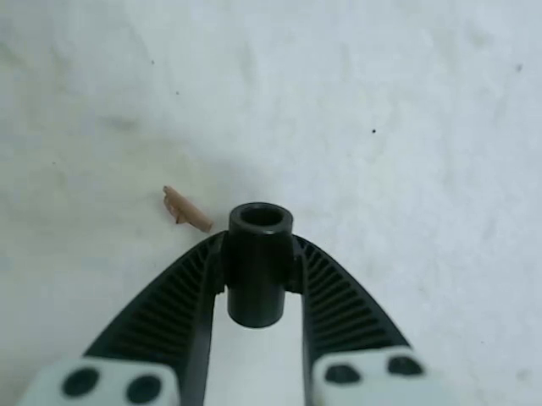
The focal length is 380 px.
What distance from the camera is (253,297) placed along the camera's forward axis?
0.403 feet

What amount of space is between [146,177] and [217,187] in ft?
0.08

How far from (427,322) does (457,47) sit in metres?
0.10

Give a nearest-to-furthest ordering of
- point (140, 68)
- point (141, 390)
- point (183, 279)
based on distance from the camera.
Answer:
point (141, 390) < point (183, 279) < point (140, 68)

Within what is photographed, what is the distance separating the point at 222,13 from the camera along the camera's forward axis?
0.13 meters

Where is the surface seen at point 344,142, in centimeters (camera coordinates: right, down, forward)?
(2.3, -2.2, 13.8)

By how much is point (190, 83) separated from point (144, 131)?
0.92 inches

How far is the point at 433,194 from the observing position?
5.65 inches

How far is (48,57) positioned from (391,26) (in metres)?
0.12

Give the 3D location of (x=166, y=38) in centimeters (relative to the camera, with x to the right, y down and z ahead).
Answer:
(-3.8, -5.5, 12.8)

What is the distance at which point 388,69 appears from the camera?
13.3 cm

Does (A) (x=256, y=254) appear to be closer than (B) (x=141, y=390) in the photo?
No

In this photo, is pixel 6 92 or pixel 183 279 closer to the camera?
pixel 183 279

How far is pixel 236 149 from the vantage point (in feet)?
0.45

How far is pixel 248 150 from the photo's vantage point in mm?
137

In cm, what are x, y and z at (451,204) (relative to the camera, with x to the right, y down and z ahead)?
(6.5, 0.0, 14.4)

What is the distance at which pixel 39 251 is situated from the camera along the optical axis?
0.469 ft

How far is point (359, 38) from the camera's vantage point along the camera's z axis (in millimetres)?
130

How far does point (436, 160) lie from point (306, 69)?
5.8cm

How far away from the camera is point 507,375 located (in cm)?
16.0

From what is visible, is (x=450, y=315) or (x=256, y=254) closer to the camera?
(x=256, y=254)

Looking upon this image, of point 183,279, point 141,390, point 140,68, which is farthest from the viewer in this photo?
point 140,68

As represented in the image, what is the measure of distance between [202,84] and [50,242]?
82 millimetres
